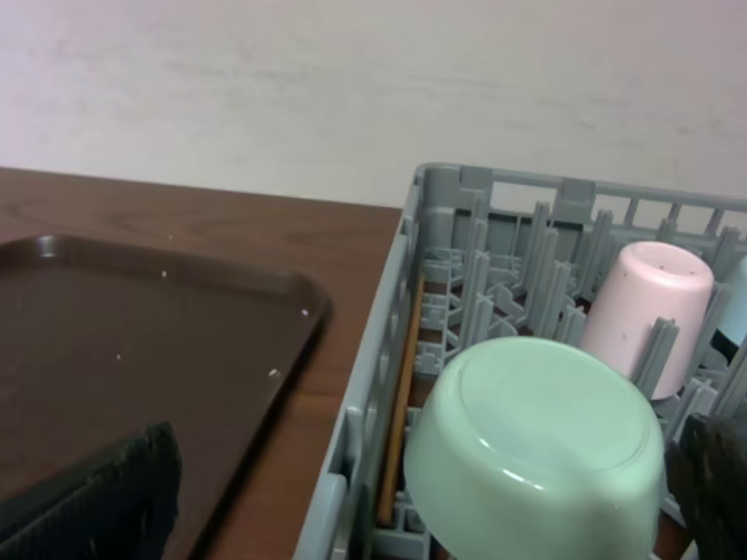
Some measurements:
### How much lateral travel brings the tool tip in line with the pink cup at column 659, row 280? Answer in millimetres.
right 142mm

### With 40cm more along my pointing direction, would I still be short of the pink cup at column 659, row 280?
nope

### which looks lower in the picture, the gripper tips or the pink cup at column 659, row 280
the gripper tips

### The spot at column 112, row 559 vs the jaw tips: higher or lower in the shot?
lower

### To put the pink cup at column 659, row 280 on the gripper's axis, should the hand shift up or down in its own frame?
down

